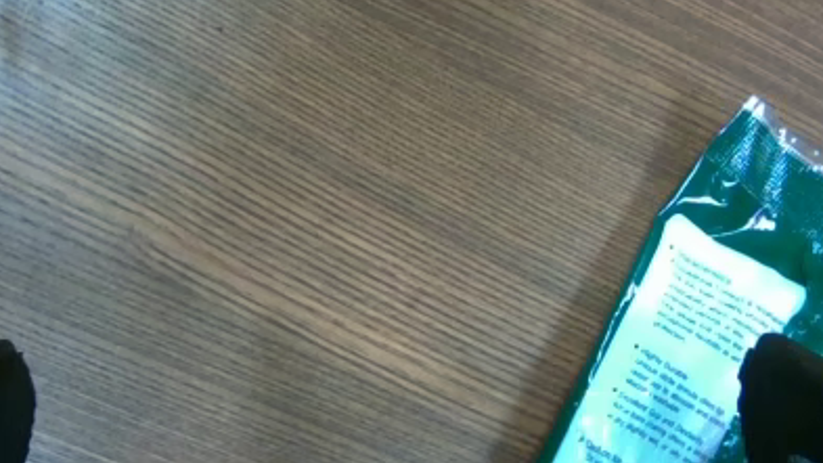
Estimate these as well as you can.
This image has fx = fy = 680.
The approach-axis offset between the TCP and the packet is 11.4 cm.
